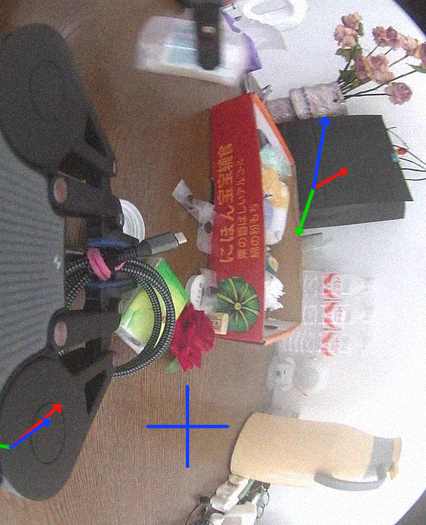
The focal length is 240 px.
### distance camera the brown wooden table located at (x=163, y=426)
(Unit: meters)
0.205 meters

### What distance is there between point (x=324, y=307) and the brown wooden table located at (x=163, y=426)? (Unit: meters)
0.399 meters

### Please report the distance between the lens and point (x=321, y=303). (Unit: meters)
0.460 meters

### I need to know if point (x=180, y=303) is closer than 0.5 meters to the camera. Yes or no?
yes

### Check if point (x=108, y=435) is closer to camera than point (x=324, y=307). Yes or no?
yes

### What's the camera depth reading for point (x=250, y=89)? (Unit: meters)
0.480 meters

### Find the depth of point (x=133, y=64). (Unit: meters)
0.188 meters

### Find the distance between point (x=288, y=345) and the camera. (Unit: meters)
0.482 meters

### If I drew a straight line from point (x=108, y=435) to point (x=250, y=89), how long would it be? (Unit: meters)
0.692 meters

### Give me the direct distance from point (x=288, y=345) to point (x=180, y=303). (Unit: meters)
0.384 meters

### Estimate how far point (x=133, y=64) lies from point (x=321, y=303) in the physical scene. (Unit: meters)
0.524 meters

